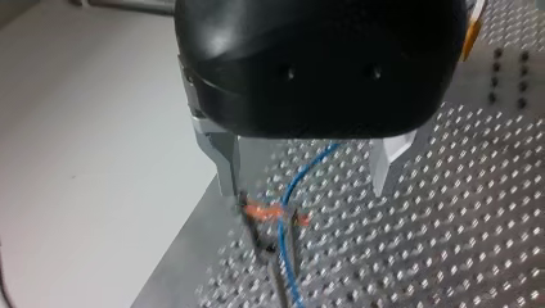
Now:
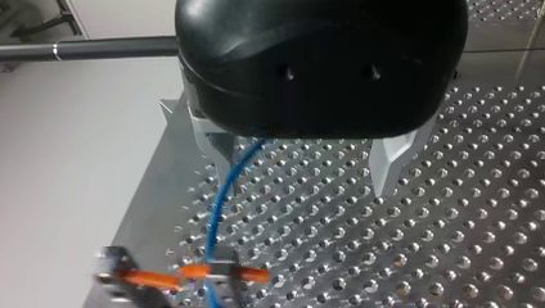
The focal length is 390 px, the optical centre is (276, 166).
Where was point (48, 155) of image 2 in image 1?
[155, 91]
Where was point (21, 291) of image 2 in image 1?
[116, 200]
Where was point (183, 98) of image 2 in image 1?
hidden
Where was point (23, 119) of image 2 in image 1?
[140, 55]
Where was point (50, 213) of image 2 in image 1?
[149, 141]
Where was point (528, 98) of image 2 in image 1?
out of view
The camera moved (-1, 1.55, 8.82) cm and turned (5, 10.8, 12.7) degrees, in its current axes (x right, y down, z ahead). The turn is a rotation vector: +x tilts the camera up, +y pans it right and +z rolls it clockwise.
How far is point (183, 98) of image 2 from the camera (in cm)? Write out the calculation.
Same point in image 1: hidden, so can't triangulate
Depth by eye ≈ 42.5 cm
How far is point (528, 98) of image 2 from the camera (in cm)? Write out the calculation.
Same point in image 1: out of view, so can't triangulate
Depth by eye ≈ 36.5 cm
